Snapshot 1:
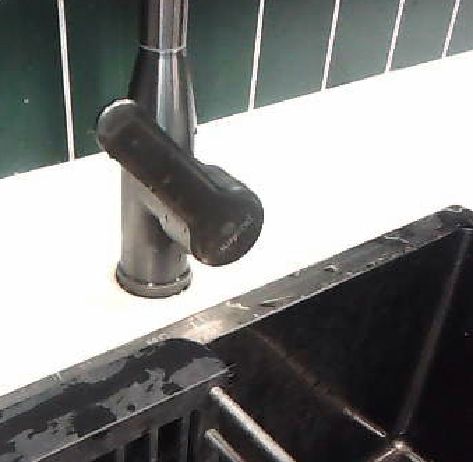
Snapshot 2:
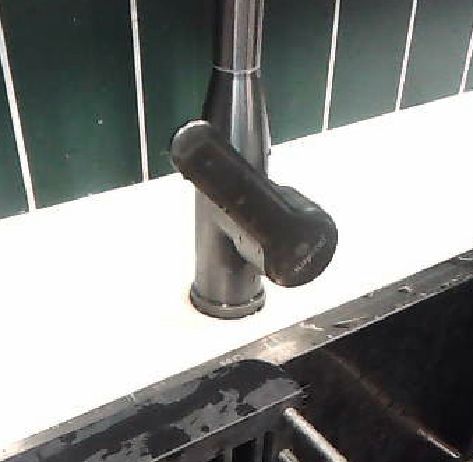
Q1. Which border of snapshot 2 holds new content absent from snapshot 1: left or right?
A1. left

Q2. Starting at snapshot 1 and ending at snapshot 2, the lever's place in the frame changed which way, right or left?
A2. right

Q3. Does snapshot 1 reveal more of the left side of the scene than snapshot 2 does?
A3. no

